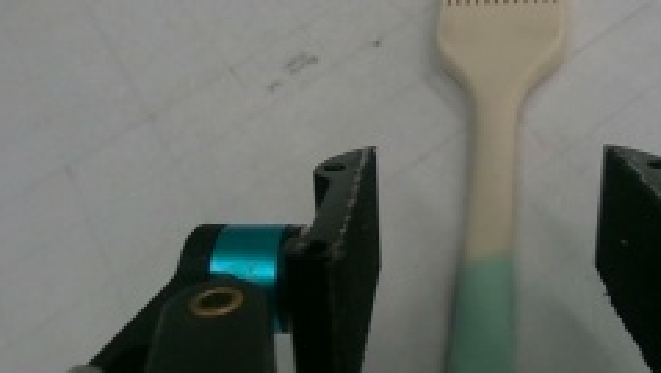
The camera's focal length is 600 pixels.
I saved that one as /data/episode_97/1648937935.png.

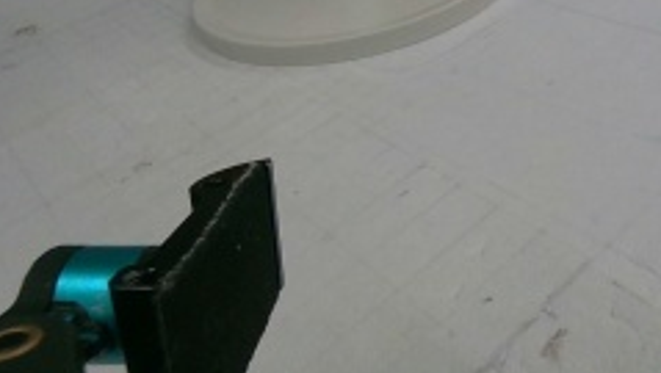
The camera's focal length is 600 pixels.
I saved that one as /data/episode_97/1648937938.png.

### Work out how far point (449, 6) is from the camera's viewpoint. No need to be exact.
31 cm

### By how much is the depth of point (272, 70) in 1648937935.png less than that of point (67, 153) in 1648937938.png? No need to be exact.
15 cm

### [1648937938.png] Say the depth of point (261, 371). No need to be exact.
18 cm

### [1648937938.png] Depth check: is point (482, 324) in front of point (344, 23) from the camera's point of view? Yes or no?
yes

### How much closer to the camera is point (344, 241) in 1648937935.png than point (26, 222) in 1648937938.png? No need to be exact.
20 cm

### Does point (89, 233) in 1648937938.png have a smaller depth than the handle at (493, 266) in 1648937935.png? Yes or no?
no

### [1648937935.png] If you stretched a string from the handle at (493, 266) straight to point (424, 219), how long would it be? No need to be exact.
2 cm

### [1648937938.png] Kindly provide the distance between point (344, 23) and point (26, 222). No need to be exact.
17 cm

